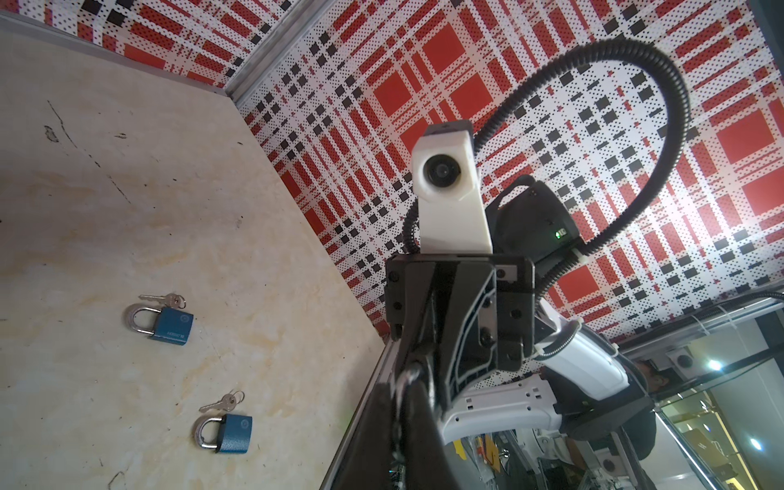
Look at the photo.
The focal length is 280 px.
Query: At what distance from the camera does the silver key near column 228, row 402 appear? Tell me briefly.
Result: That's 0.354 m.
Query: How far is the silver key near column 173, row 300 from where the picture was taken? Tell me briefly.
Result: It's about 0.357 m away.
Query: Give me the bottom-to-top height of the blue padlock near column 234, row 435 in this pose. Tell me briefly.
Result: It stands 0.015 m high.
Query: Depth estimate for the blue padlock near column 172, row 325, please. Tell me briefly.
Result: 0.331 m.
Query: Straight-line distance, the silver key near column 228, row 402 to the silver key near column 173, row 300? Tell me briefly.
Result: Around 0.142 m.
